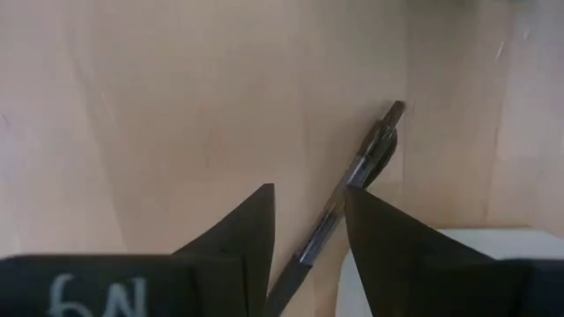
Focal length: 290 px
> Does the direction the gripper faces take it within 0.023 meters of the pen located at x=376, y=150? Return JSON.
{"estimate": false}
